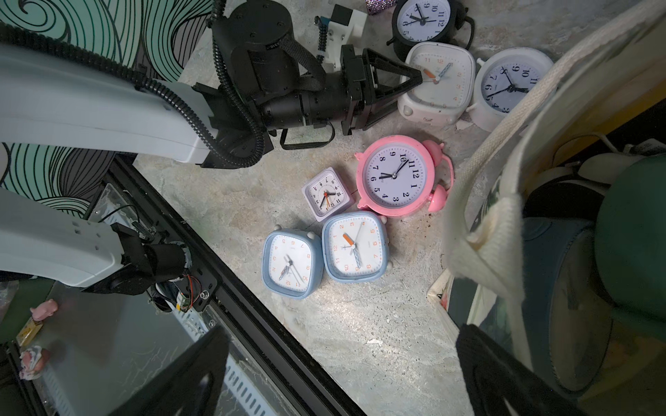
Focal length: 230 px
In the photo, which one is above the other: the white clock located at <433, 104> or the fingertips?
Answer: the white clock located at <433, 104>
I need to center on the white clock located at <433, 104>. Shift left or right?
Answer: right
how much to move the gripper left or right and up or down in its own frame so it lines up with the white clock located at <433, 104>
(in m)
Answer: 0.121 metres to the right, then 0.061 metres up
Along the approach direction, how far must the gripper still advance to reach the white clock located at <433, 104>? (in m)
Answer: 0.266 metres
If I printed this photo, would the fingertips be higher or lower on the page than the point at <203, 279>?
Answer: lower
